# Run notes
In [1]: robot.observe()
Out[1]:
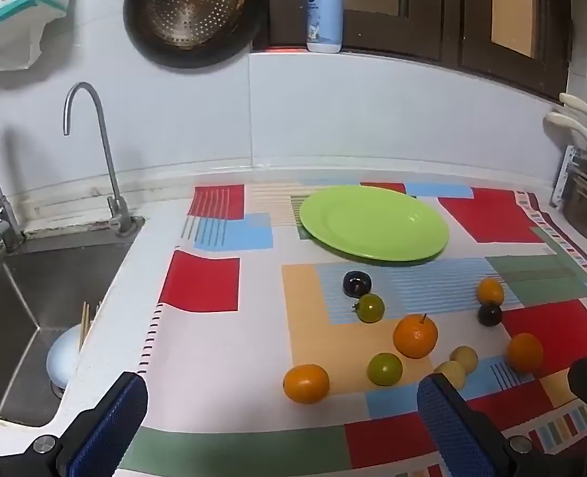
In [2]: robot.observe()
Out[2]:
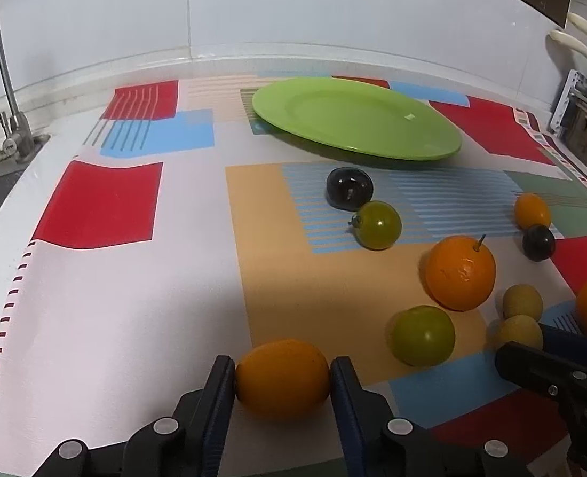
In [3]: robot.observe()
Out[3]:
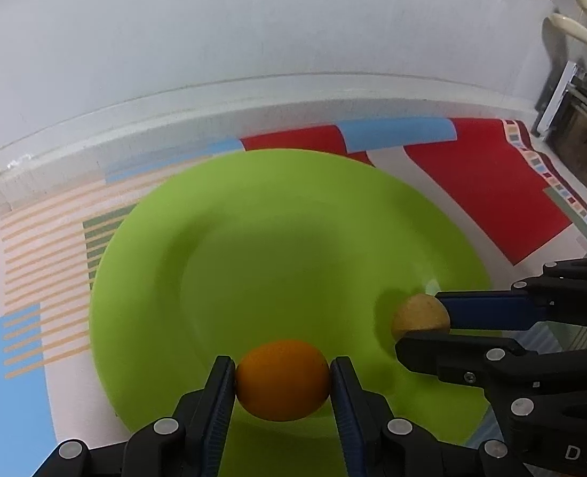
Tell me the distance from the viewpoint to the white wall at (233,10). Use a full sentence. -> Measured from the camera, the white wall at (233,10) is 7.2 inches away.
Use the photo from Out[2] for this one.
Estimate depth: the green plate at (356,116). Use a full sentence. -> The distance between the lens and the green plate at (356,116) is 13.2 inches.
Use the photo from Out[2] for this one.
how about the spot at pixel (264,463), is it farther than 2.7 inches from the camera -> Yes
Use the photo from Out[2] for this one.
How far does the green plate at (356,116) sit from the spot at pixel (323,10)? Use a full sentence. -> The direct distance between the spot at pixel (323,10) and the green plate at (356,116) works out to 7.1 inches.
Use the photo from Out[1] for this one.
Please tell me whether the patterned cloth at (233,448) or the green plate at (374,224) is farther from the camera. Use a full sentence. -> Of the patterned cloth at (233,448) and the green plate at (374,224), the more remote from the camera is the green plate.
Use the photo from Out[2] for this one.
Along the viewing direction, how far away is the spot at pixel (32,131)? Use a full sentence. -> The range from the camera to the spot at pixel (32,131) is 12.9 inches.
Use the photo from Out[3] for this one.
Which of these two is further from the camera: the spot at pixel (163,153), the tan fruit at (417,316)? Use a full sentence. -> Of the spot at pixel (163,153) and the tan fruit at (417,316), the more distant from the viewpoint is the spot at pixel (163,153).
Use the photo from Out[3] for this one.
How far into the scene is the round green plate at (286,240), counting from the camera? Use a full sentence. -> Along the camera's viewing axis, the round green plate at (286,240) is 7.5 inches out.
